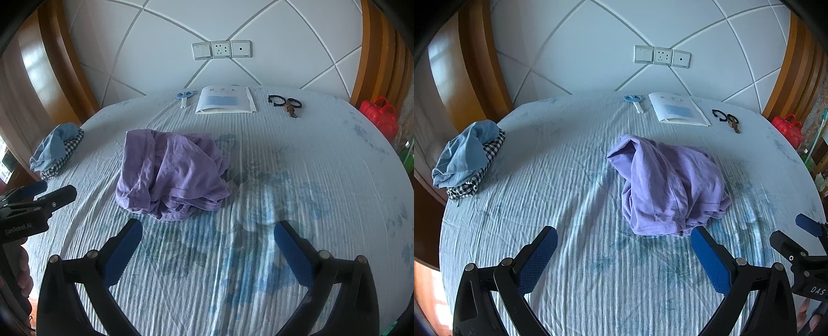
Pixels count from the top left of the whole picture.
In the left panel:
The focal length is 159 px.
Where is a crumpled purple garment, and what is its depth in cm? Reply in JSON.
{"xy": [170, 176], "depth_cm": 23.4}
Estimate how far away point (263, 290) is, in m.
0.174
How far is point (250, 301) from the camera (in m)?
0.167
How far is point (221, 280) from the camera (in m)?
0.193
